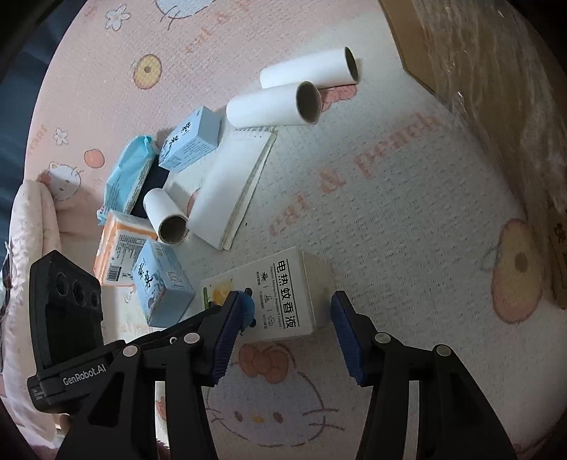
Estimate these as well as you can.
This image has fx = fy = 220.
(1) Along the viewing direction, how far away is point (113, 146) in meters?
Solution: 0.338 m
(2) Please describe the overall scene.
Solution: A black two-fingered gripper is positioned above a pale fabric printed with cartoon cats, flowers and fruit. Several small packages, white cardboard tubes and a flat white item lie on the fabric. A large brown box with clear plastic on it stands at the right.
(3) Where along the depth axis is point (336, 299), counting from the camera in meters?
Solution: 0.107 m
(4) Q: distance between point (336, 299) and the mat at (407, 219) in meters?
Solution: 0.070 m
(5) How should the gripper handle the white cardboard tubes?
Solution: It should hold them gently around the outside, because hollow cardboard can be crushed easily.
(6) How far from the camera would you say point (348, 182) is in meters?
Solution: 0.152 m
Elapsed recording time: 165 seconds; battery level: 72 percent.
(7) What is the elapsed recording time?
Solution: 165 seconds
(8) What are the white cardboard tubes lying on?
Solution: The printed pink and white fabric
